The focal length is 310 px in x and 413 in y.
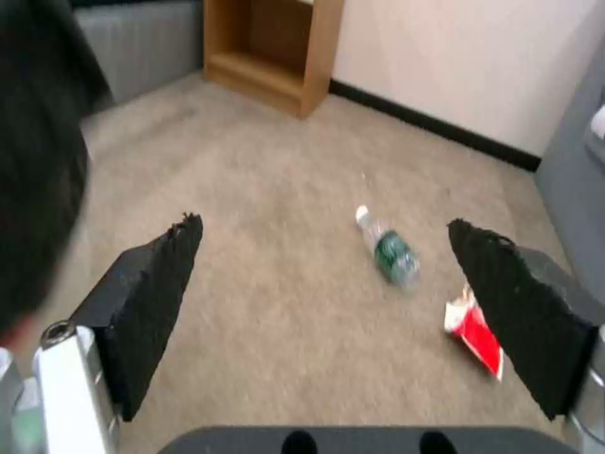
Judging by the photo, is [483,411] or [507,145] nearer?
[483,411]

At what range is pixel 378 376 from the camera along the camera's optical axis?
46.6cm

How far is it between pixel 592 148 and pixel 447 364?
2.186 ft

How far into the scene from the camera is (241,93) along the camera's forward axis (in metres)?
1.100

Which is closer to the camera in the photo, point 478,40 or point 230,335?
point 230,335

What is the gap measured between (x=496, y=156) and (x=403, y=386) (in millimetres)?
993

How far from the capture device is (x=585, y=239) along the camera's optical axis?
732 mm

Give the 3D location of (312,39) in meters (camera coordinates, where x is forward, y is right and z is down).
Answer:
(0.964, 0.036, -0.447)

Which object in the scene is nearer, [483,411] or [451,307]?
[483,411]

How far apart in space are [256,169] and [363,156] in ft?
1.180

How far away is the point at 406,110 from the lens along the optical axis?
1.216m

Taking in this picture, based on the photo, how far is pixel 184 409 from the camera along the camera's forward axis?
1.259 ft

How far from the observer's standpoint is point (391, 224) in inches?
29.27

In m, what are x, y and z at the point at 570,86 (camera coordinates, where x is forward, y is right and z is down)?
(1.010, 0.895, -0.353)

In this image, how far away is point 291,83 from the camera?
3.499 ft

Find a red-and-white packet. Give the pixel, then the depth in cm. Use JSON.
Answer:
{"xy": [476, 333], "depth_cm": 50.8}

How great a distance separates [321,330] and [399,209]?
405mm

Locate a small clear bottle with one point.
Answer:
[387, 249]

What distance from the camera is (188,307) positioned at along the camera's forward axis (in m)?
0.481
